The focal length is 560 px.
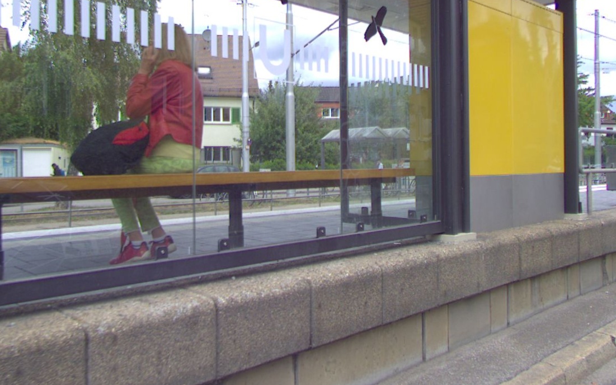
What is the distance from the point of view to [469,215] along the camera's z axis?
4.29 m

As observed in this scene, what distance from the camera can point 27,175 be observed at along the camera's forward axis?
230cm

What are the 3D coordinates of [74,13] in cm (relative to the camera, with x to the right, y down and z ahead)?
(-94, -69, 210)

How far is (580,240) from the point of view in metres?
5.39

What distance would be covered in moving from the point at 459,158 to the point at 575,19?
105 inches

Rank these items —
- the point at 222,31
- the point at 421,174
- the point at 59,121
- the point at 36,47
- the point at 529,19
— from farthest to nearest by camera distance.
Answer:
1. the point at 59,121
2. the point at 36,47
3. the point at 529,19
4. the point at 421,174
5. the point at 222,31

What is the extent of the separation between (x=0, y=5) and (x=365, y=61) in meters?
2.22

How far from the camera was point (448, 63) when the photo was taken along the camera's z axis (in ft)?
13.7

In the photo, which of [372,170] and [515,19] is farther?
[515,19]

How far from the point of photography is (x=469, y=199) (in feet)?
14.0

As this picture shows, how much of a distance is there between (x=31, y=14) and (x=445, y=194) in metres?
3.14

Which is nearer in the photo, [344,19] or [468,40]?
[344,19]

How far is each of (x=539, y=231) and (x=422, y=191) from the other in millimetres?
1283

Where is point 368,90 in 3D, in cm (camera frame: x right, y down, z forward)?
(49, -81, 460)

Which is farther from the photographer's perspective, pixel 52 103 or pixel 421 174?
pixel 52 103

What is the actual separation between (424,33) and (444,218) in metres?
1.48

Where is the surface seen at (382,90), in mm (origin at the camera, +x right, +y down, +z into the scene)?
(609, -814, 4660)

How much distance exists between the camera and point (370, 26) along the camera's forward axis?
3.54 m

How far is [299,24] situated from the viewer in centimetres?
306

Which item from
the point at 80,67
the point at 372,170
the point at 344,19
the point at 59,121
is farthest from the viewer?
the point at 59,121

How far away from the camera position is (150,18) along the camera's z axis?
7.77ft

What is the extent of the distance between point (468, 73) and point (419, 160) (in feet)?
2.53

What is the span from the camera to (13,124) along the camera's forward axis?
6.48ft
